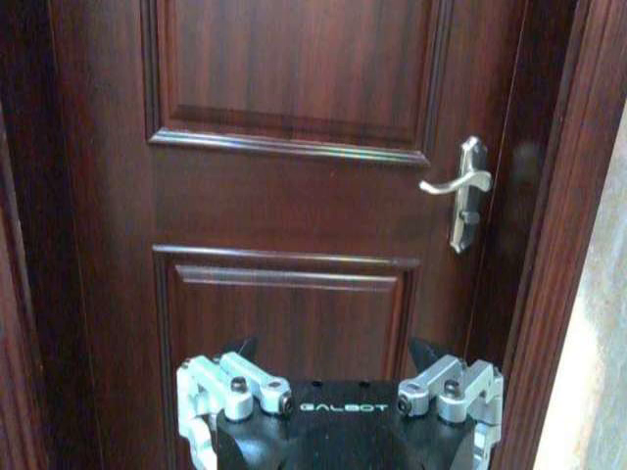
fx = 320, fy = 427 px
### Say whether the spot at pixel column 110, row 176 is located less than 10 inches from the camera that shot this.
no

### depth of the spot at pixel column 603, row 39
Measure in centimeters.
approx. 39.5 centimeters

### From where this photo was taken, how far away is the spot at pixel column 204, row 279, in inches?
approx. 21.2 inches

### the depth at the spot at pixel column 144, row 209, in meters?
approx. 0.504 meters

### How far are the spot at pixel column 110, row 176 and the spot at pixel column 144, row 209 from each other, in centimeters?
approx. 6.0 centimeters

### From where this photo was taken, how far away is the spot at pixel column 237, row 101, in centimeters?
approx. 48.2 centimeters

